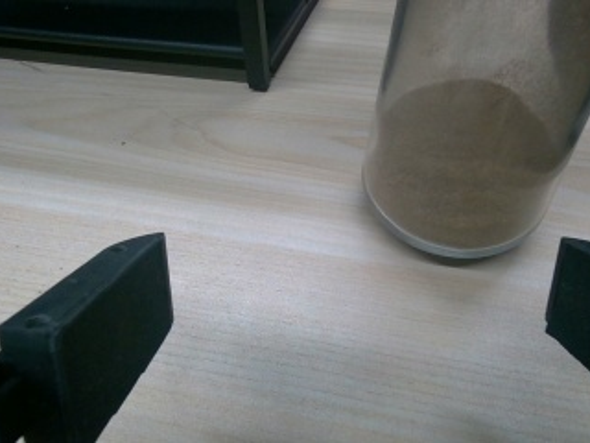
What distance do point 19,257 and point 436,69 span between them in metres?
0.117

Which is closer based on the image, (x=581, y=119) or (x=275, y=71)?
(x=581, y=119)

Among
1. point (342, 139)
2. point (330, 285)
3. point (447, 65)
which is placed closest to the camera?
point (447, 65)

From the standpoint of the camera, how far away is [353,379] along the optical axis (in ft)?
0.284

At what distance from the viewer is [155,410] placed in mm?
85

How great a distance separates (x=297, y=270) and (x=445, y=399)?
0.151 ft

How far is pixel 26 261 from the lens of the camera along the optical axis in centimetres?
11.3

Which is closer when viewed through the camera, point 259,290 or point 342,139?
point 259,290

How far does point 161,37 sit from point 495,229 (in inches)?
5.70

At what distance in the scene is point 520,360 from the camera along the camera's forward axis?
0.086 meters

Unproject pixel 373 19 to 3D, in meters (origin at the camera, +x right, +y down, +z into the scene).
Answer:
(0.040, -0.104, 0.203)

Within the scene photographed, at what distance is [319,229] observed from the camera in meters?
0.114

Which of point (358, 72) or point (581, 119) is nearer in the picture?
point (581, 119)

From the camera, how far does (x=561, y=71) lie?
2.80 inches

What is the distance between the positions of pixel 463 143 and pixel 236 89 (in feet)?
0.351

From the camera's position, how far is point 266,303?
10.0 cm

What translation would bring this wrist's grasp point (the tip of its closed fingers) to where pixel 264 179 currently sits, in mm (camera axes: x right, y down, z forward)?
(-26, -20, 18)

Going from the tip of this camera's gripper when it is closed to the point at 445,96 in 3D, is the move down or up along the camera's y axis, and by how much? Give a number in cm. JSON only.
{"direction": "up", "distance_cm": 3.2}

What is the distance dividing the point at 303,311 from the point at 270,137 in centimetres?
6.9

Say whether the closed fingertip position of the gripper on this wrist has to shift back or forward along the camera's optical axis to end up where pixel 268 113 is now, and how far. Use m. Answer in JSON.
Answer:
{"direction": "forward", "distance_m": 0.041}

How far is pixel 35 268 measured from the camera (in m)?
0.111

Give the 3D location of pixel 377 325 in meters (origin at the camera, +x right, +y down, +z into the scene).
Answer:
(0.020, 0.025, 0.094)

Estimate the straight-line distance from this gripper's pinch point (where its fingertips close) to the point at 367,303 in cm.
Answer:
1.9

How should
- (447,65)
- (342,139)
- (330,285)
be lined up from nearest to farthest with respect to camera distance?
(447,65) → (330,285) → (342,139)

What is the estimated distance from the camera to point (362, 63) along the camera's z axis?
0.174 meters

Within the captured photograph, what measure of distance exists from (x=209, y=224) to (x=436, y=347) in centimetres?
6.9

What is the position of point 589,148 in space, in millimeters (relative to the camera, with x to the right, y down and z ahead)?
(101, -25, 130)
